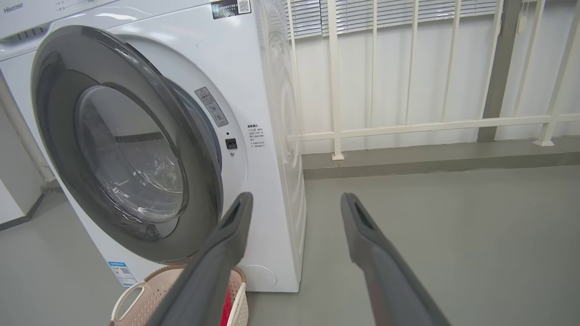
Query: How far is the spot at pixel (145, 179) from where the picture was taken?
[A] 1.03 m
[B] 0.57 m
Result: B
Query: Estimate, in the real 3D scene, the distance from the spot at pixel (355, 127) to the washing machine at (245, 55).
[A] 0.53 m
[B] 5.10 m
[C] 1.13 m
[D] 2.40 m
Result: C
Query: Distance of the spot at pixel (238, 92) from the lens?
[A] 0.41 m
[B] 0.80 m
Result: A
Query: Is the spot at pixel (348, 61) located more distant from the camera compared to the washing machine at (245, 55)?
[A] Yes
[B] No
Result: A
Query: Tell me the distance between the spot at pixel (87, 186) and the spot at pixel (372, 164).
[A] 1.21 m
[B] 2.23 m
Result: A
Query: How far is the spot at pixel (372, 164) from where the picture was taken?
[A] 1.26 m
[B] 0.86 m
Result: A
